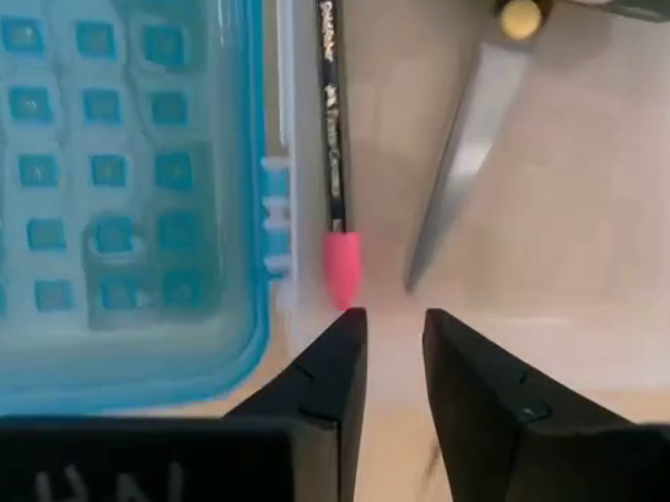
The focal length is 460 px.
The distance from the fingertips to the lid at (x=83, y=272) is 8.8 cm.
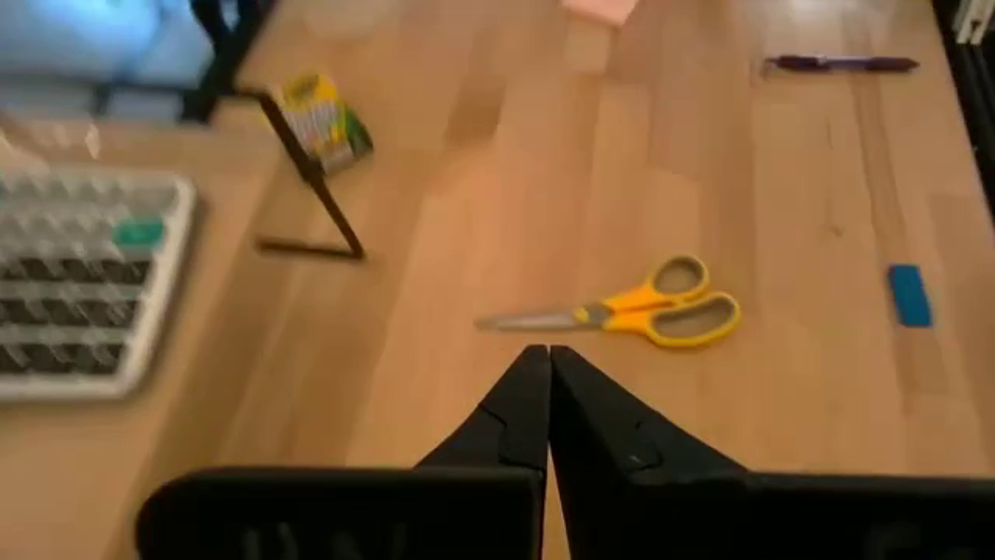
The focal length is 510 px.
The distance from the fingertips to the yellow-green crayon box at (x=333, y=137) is 40.4 cm.
